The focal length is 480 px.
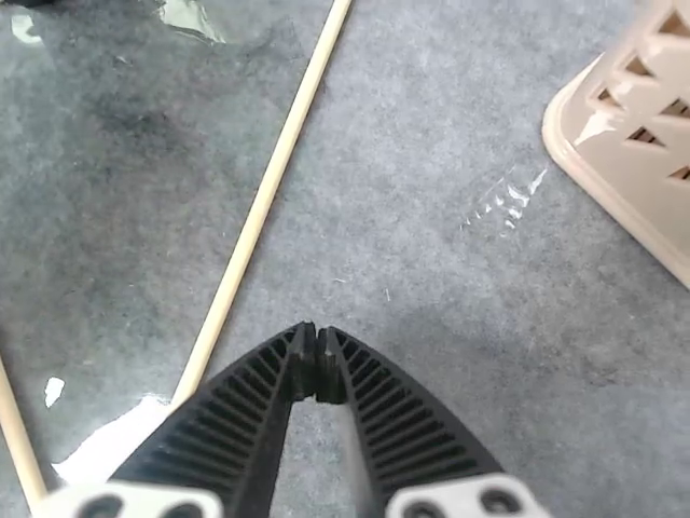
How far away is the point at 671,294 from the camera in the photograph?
6.52 inches

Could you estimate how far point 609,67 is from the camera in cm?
13.5

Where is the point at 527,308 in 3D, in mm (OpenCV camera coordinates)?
(58, 16, 165)

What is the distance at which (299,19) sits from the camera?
0.608 feet

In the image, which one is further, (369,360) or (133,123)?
(133,123)

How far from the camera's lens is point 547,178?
17.3 centimetres

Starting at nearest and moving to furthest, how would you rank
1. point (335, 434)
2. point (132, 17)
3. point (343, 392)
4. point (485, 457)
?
point (485, 457), point (343, 392), point (335, 434), point (132, 17)

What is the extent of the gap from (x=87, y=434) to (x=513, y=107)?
0.184 metres

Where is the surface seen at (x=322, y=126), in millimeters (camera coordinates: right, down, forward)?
(-12, -48, 177)

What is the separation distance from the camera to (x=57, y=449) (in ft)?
0.517

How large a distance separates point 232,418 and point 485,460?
4.8 cm

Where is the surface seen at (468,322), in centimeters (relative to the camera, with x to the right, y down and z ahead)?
(3.8, 2.1, 16.4)

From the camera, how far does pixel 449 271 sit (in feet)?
0.549

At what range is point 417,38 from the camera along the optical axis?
18.4 centimetres

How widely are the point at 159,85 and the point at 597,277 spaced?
0.171 metres

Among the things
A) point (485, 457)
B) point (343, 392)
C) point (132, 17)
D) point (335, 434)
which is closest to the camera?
point (485, 457)

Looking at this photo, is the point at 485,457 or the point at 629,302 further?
the point at 629,302

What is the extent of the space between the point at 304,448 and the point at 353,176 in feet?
0.307

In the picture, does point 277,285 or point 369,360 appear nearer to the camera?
point 369,360

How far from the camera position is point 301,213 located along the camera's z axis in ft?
0.563

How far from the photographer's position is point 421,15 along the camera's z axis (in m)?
0.185

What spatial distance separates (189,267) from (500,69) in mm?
134
